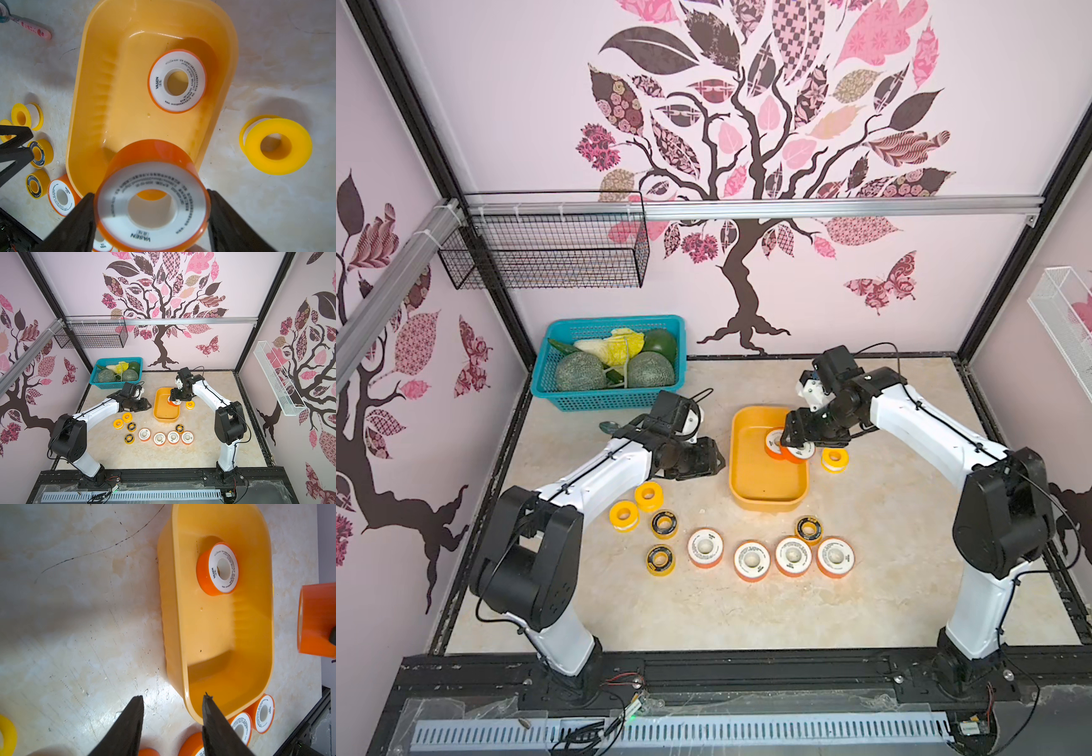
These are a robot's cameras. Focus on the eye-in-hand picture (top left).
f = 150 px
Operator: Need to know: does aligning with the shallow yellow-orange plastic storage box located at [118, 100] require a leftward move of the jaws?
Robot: yes
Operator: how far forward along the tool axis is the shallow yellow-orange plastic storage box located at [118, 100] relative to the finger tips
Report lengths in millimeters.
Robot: For the fingertips to be even with the shallow yellow-orange plastic storage box located at [118, 100], the arm must advance 158 mm.
